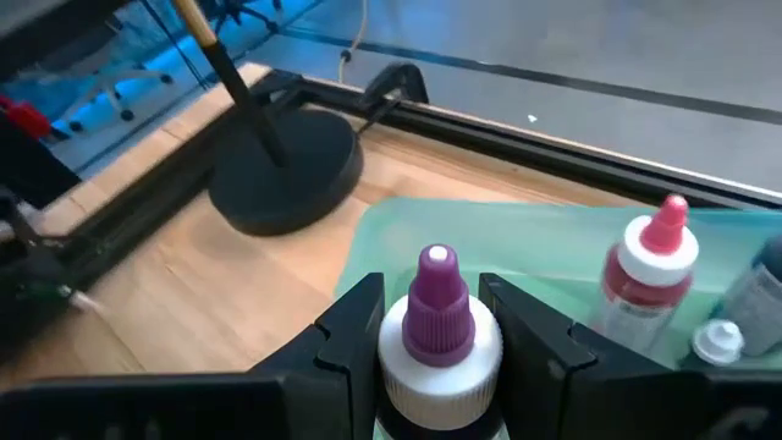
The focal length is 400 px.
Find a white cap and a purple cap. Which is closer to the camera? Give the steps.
White cap: pixel (717, 340), depth ≈ 19.0 cm
Purple cap: pixel (438, 324), depth ≈ 7.6 cm
Comparison: 7.6 < 19.0
Answer: purple cap
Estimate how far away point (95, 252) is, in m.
0.375
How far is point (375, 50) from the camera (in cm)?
228.0
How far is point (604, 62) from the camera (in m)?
1.711
